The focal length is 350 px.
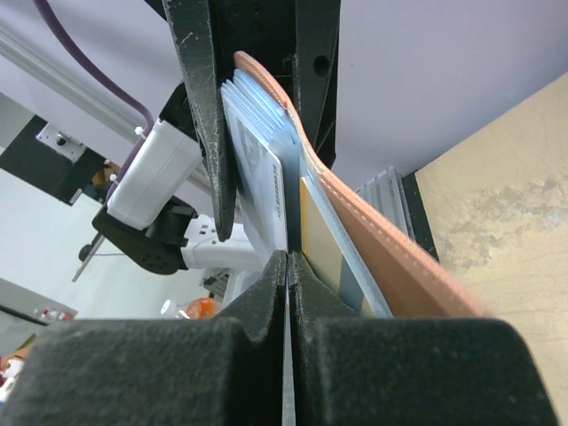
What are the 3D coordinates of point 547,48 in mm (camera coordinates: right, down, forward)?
(395, -260, 529)

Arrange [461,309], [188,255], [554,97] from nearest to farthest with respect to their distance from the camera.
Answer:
[461,309] < [188,255] < [554,97]

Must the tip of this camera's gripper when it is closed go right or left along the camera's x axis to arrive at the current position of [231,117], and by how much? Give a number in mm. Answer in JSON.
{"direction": "left", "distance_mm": 25}

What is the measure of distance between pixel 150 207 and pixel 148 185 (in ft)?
0.11

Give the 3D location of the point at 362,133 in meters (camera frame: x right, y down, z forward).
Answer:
(0.140, -0.162, 0.671)

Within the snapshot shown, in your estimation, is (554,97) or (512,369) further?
(554,97)

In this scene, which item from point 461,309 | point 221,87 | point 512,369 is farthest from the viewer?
point 221,87

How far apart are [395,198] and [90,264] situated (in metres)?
2.68

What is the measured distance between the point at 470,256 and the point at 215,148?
1.404ft

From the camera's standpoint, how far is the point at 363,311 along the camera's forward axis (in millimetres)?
103

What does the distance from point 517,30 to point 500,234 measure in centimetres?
31.8

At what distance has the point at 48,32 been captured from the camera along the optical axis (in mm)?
584

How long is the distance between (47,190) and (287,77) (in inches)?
44.66

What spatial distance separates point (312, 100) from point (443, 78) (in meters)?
0.51

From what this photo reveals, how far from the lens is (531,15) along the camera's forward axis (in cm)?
50.4

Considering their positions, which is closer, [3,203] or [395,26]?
[395,26]

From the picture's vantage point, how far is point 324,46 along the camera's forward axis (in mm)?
163

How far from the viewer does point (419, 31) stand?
1.754ft

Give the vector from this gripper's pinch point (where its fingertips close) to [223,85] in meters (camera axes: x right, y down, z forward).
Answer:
(-0.030, -0.078, 0.013)

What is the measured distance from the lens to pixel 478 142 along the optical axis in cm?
57.9

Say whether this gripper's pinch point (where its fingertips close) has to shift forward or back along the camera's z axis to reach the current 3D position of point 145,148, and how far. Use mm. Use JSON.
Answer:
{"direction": "forward", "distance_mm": 205}

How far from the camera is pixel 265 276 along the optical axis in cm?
11.0

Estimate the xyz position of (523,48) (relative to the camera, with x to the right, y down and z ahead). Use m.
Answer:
(0.362, -0.263, 0.533)

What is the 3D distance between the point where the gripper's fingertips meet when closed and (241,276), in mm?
875

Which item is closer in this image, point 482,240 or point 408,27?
point 482,240

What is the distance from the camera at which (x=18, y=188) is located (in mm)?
2565

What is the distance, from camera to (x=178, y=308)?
0.70 meters
